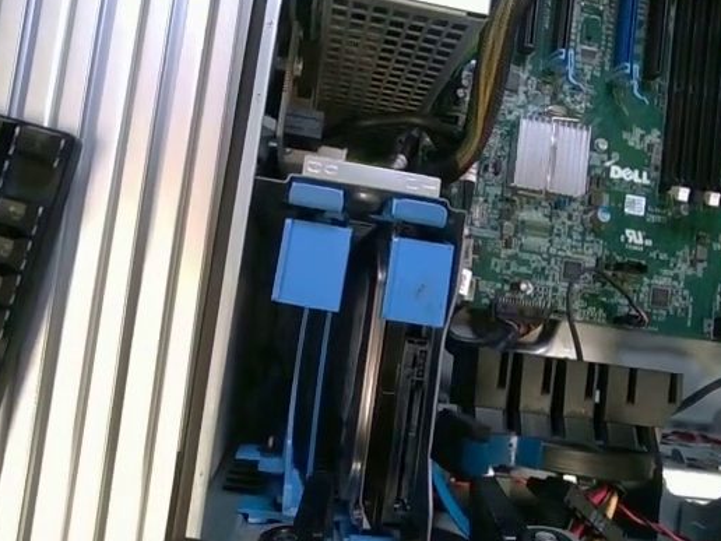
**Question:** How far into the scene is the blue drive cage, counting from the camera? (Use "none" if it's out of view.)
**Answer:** The camera is 0.168 metres from the blue drive cage.

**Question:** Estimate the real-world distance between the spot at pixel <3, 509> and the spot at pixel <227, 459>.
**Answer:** Estimated: 0.181 metres.

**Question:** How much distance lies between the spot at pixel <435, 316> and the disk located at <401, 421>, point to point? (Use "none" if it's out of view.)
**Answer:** They're about 0.035 metres apart.

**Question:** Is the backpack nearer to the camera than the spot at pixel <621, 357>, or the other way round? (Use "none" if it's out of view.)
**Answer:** none

